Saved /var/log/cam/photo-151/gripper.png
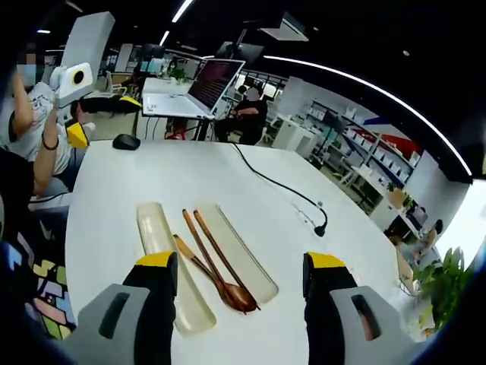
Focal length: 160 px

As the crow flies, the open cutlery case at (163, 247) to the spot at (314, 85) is 5.98 m.
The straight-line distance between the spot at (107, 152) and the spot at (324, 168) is 4.42 m.
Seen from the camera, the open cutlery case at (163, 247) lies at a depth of 0.23 m.
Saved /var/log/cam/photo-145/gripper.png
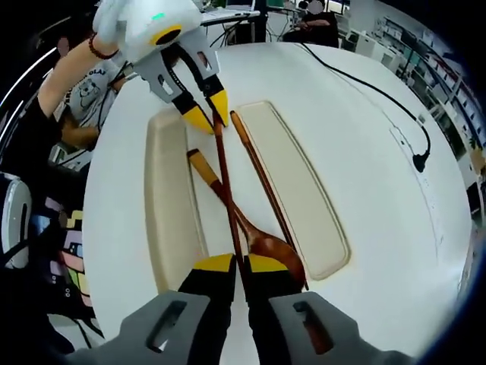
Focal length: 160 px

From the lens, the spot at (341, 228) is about 0.14 m away.
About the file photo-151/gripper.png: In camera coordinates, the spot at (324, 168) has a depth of 3.89 m.
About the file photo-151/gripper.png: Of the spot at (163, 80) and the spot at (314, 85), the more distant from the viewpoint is the spot at (314, 85).
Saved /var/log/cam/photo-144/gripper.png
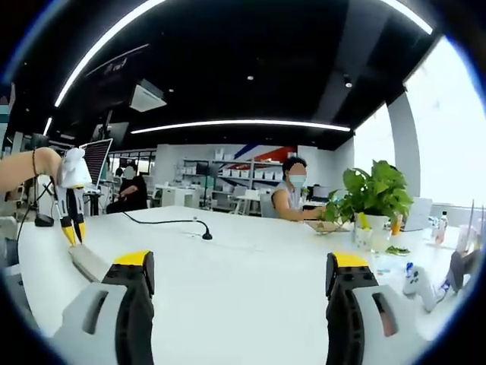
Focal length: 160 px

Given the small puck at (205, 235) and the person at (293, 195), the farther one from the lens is the person.
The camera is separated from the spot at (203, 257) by 0.40 m.
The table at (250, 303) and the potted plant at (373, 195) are 0.60 m apart.
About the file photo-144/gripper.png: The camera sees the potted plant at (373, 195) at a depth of 0.48 m.
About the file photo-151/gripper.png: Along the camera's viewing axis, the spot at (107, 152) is 0.35 m out.
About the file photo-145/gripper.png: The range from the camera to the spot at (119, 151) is 0.20 m.
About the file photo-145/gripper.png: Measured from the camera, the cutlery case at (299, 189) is 0.16 m away.
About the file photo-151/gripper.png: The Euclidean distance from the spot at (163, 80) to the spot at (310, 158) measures 3.94 m.
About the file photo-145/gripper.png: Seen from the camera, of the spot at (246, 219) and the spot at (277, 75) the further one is the spot at (277, 75).
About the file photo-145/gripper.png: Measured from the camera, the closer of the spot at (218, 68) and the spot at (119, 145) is the spot at (218, 68).
